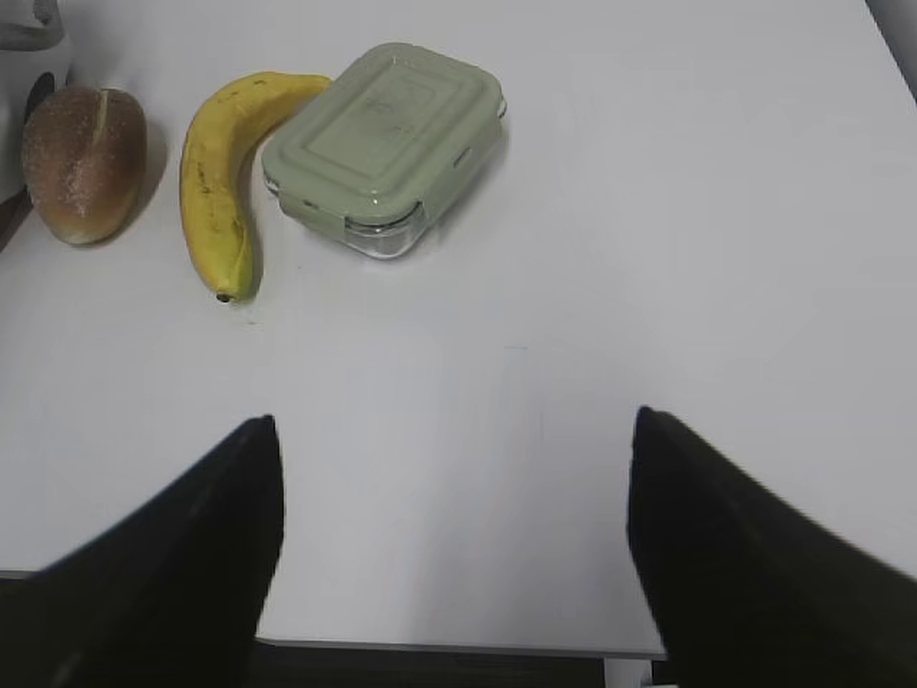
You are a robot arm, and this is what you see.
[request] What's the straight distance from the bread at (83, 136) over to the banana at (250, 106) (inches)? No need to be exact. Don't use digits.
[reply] four inches
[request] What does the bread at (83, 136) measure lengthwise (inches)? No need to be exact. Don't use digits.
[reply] four inches
